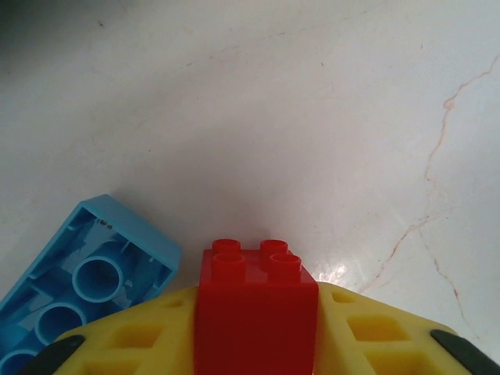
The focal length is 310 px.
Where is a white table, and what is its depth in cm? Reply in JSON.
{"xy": [312, 117], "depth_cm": 10.9}
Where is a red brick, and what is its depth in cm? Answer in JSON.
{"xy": [258, 308], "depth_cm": 7.6}
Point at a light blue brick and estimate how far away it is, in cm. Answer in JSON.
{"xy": [86, 280], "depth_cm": 8.5}
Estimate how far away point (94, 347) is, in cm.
6.0
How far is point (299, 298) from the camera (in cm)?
7.7
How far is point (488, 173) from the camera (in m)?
0.121
